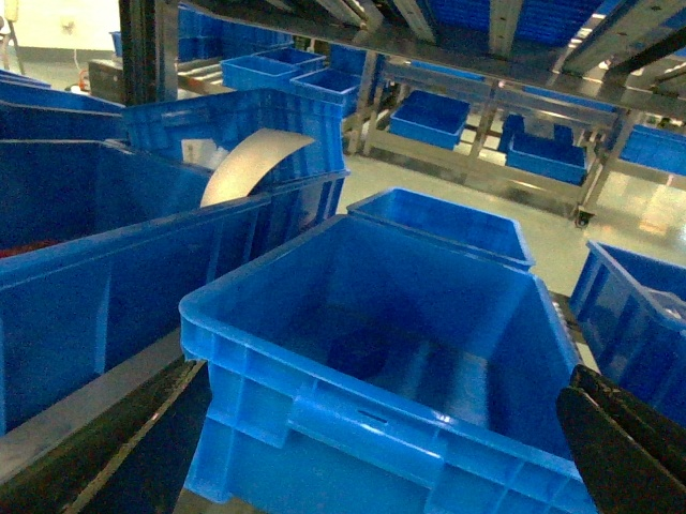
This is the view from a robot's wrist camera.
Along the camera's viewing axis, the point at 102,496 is 6 centimetres out.
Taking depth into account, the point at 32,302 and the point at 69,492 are 34 centimetres apart.
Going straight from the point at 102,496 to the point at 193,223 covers 47 centimetres.
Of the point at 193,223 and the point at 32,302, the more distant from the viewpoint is the point at 193,223.
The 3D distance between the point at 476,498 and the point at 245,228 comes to 50 centimetres.
